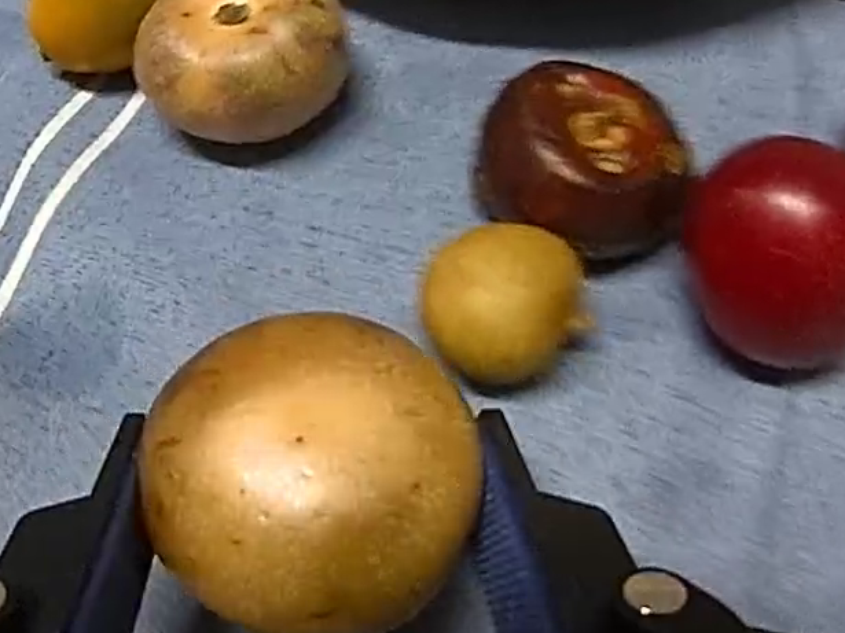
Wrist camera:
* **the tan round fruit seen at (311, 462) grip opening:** 43 millimeters.
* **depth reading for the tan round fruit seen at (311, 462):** 94 millimeters.
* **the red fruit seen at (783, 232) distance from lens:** 115 millimeters.
